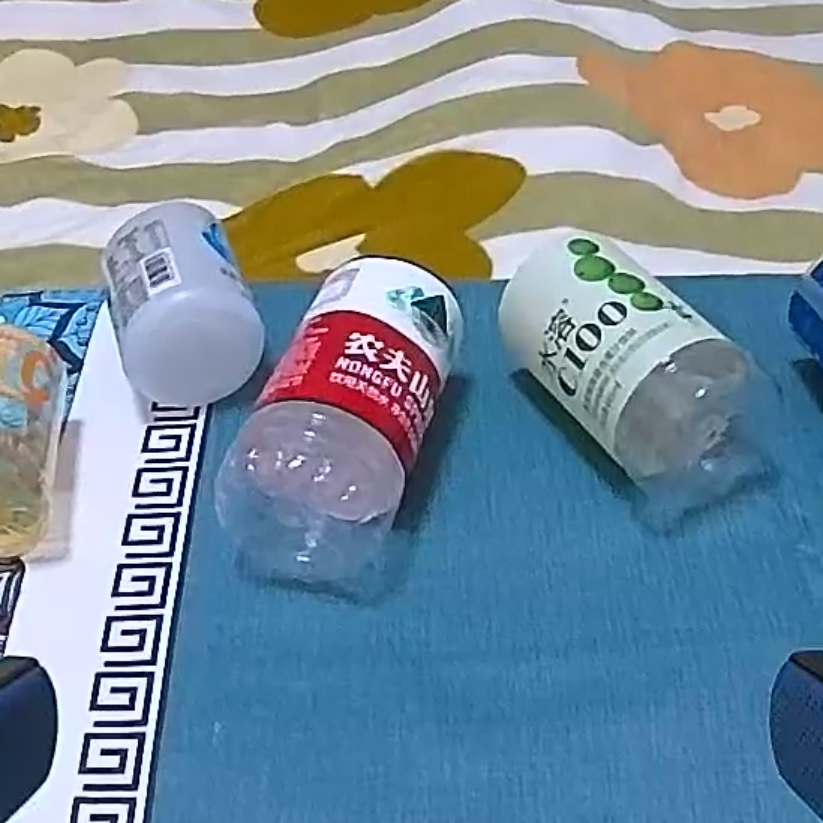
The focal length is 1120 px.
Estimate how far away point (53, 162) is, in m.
0.92
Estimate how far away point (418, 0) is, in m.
1.02
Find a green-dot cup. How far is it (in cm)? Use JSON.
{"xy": [633, 369], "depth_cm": 36.6}
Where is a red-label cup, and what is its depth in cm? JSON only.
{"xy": [351, 395], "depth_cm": 35.5}
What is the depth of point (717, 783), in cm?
29.6
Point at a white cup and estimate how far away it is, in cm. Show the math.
Position in the image: (179, 299)
Edges: (116, 331), (242, 280)
Apparent size = sqrt((242 - 116)^2 + (331 - 280)^2) = 136 px
Real size: about 5.2 cm
Depth = focal length * real size / apparent size = 1120 * 5.2 / 136 = 42.8 cm
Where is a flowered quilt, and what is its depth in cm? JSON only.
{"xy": [377, 75], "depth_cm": 95.1}
